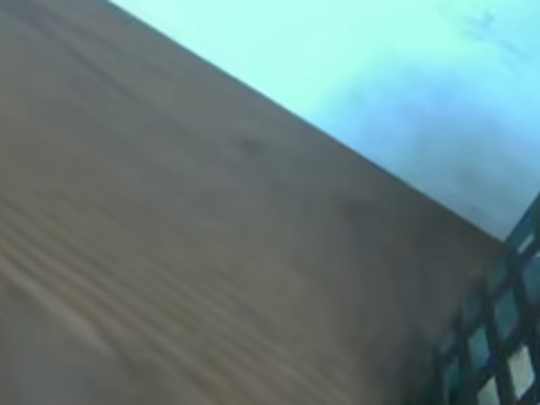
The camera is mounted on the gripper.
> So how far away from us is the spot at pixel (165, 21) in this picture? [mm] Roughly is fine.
626
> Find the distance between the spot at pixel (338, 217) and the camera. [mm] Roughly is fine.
540
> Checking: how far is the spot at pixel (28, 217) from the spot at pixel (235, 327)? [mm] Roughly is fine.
121
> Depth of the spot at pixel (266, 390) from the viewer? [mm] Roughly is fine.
365
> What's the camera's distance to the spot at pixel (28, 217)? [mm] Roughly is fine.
366
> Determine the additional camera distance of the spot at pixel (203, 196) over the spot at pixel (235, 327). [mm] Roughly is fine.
79
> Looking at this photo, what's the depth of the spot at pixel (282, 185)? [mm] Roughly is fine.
531
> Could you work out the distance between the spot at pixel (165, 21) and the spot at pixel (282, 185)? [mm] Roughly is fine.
200
